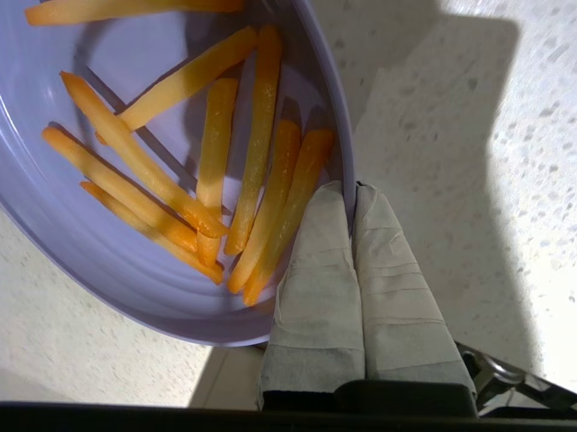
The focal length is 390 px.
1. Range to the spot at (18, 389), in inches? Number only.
13.9
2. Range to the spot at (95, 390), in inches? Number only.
12.9
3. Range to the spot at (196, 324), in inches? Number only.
7.7
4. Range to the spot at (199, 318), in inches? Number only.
7.9
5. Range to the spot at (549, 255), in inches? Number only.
6.9
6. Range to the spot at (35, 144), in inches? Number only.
7.7
